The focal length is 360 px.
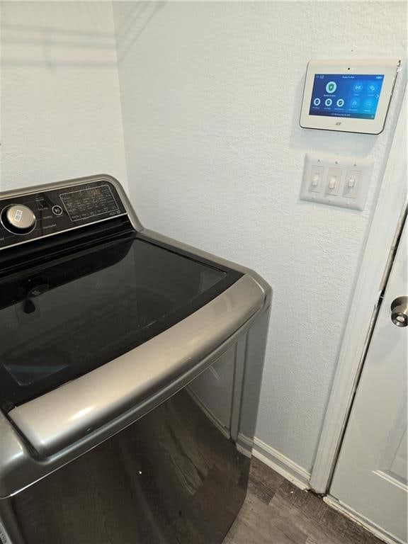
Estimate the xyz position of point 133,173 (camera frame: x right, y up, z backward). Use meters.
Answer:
(-0.27, 0.38, -1.40)

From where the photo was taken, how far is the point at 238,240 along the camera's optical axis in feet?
3.84

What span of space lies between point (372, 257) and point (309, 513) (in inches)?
40.3

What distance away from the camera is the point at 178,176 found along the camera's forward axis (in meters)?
1.24

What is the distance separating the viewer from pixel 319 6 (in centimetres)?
79

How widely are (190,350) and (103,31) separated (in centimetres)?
110

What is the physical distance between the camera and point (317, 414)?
1241 mm

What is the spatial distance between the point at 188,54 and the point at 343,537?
1662 mm

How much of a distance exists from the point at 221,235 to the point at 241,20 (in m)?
0.59

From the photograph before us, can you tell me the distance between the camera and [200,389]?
2.52 ft

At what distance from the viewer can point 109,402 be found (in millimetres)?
572

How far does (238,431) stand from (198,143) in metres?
0.88

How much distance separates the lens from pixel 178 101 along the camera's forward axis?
1.13 meters

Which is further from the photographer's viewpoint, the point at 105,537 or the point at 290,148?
the point at 290,148

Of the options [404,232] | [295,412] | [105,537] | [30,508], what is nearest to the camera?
[30,508]

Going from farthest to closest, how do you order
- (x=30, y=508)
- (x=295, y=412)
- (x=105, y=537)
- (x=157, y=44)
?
1. (x=295, y=412)
2. (x=157, y=44)
3. (x=105, y=537)
4. (x=30, y=508)

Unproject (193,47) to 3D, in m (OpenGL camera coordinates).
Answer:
(-0.03, 0.64, -1.03)

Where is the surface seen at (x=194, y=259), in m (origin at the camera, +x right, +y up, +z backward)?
(-0.03, 0.03, -1.01)

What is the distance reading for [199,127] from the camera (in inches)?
43.6

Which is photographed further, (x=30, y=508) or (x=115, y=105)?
(x=115, y=105)

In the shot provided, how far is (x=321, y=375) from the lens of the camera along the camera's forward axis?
3.83ft

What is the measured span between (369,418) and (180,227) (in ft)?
2.90
